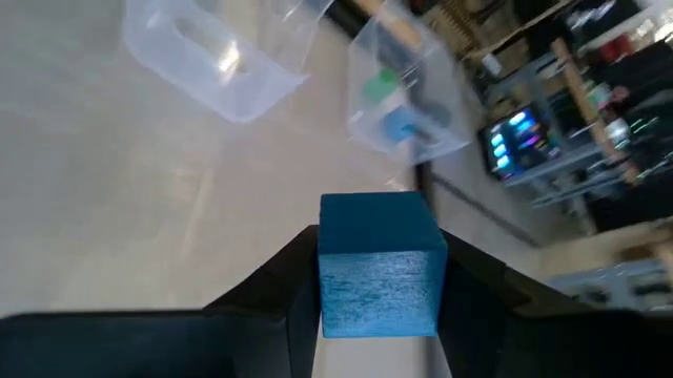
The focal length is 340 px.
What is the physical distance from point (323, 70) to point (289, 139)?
0.451ft

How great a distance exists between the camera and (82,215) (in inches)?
8.03

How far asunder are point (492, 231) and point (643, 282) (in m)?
1.108

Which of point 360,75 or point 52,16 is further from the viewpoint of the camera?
point 360,75

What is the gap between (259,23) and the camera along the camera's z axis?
1.268ft

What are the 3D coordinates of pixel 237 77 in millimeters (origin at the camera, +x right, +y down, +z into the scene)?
(-74, -88, 263)

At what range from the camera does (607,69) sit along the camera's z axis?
3063mm

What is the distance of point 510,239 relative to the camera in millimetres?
2659

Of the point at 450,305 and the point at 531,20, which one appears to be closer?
the point at 450,305

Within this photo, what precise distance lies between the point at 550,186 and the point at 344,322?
3.749m

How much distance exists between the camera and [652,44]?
9.668 ft

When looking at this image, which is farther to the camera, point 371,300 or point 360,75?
point 360,75

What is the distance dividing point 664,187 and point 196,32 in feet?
16.461

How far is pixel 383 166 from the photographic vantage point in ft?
1.417

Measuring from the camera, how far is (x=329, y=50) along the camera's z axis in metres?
0.465

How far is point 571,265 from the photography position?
3385 millimetres

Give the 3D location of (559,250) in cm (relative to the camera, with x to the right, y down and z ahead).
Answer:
(224.5, 59.5, 335.1)
